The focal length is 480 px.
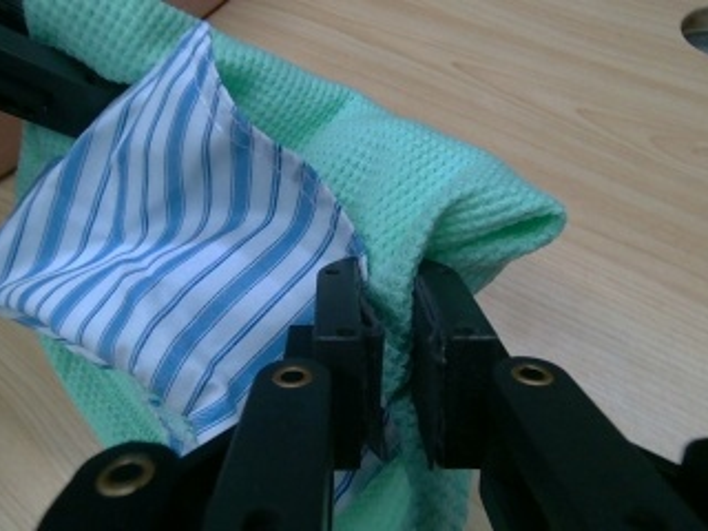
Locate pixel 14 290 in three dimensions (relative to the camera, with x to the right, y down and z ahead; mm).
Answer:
(-87, 6, 120)

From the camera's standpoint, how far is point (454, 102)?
0.271 metres

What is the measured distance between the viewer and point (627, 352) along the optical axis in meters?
0.194

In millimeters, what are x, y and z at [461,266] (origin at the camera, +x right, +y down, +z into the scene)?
(23, 0, 104)

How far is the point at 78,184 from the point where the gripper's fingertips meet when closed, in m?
0.078

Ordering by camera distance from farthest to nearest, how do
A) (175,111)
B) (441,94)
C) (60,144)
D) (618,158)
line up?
(441,94)
(618,158)
(60,144)
(175,111)

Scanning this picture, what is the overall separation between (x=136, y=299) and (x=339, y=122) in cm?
6.7

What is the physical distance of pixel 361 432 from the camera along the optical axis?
0.247ft

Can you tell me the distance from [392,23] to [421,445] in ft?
0.956

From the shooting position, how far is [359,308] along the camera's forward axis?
84 millimetres

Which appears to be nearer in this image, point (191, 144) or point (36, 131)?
point (191, 144)

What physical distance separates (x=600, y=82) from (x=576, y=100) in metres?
0.020

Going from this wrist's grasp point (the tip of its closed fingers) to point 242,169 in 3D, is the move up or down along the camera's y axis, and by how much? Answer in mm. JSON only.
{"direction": "up", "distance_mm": 29}

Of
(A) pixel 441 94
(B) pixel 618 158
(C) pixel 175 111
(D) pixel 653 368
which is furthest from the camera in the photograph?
(A) pixel 441 94

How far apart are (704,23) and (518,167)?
17.0 cm

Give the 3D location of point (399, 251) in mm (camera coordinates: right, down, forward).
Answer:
(9, -3, 93)

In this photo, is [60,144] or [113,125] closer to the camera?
[113,125]

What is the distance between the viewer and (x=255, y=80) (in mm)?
117

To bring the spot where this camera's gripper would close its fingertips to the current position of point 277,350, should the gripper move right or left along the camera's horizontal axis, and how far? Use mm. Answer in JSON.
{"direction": "left", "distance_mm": 22}

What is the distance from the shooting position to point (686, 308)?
0.659ft

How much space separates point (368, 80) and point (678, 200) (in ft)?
0.571

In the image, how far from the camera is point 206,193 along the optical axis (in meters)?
0.114

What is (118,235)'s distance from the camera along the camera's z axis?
122 mm

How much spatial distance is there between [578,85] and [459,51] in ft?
0.236

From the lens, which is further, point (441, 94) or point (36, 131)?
point (441, 94)

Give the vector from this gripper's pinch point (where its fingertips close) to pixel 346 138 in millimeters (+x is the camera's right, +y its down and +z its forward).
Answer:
(-8, -38, 7)

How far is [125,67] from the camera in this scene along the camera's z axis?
0.109 meters
